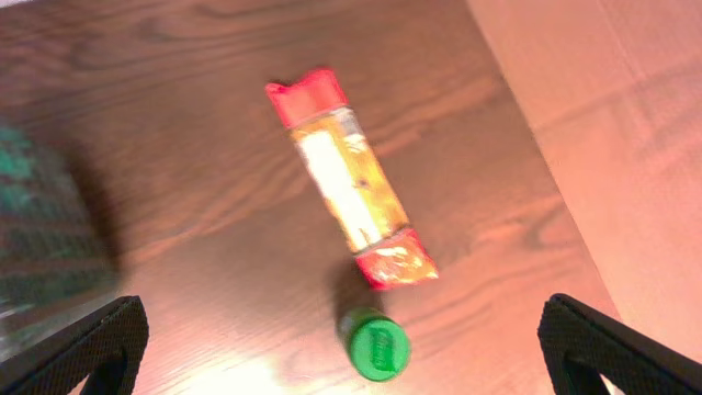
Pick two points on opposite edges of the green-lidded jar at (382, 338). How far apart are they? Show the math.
Physical size ≈ 6.3 cm
Opposite edges: (349, 355), (401, 329)
Apparent size = sqrt((401 - 349)^2 + (355 - 329)^2) = 58 px
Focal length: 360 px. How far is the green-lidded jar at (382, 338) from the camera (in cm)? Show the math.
Distance = focal length * physical size / apparent size = 360 * 6.3 / 58 = 39.1 cm
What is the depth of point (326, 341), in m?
0.458
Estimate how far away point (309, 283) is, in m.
0.462
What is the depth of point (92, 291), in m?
0.323
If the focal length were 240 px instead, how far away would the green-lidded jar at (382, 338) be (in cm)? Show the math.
Distance = focal length * physical size / apparent size = 240 * 6.3 / 58 = 26.1 cm
